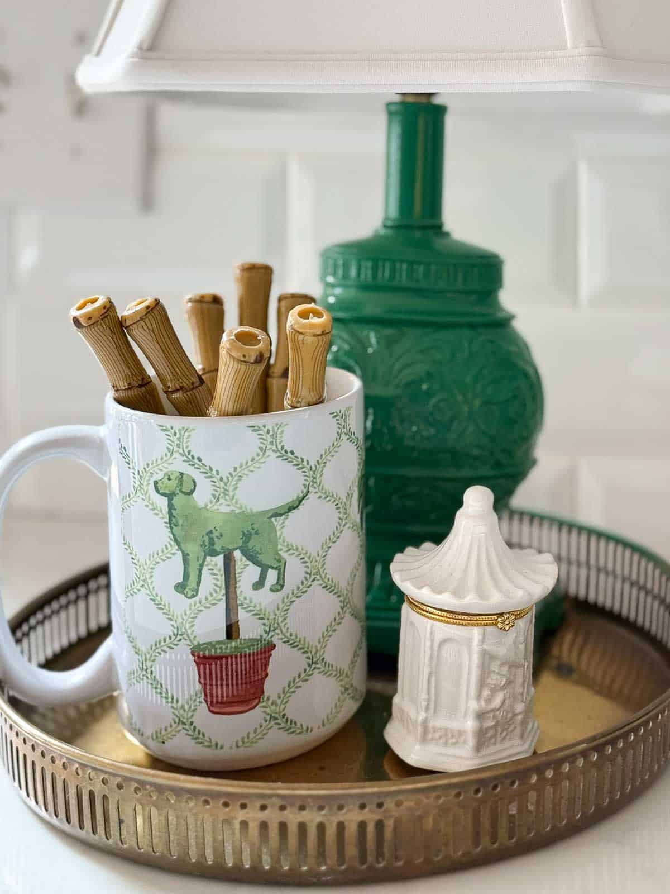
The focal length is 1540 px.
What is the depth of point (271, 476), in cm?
50.2
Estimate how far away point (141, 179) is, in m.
0.802
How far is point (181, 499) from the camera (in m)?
0.501
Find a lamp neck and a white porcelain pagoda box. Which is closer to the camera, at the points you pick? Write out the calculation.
Lamp neck: pixel (415, 163), depth ≈ 60.9 cm
White porcelain pagoda box: pixel (467, 645), depth ≈ 51.7 cm
Depths: 51.7 < 60.9
Closer: white porcelain pagoda box
